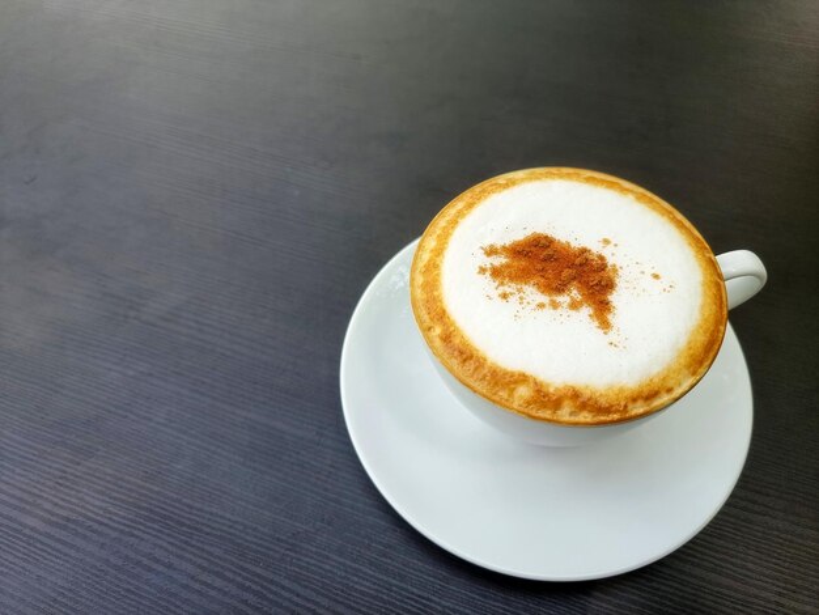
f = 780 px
> Estimate the distance from the camera to the white saucer. Report lengths in centimeters. Just the number.
25.8
> Let me know the depth of the milk foam at column 567, row 329. Report lengths in centimeters. Just the number.
23.7
> Given the cinnamon powder on foam at column 555, row 274 and point column 293, row 364, return the one closer to the camera.
cinnamon powder on foam at column 555, row 274
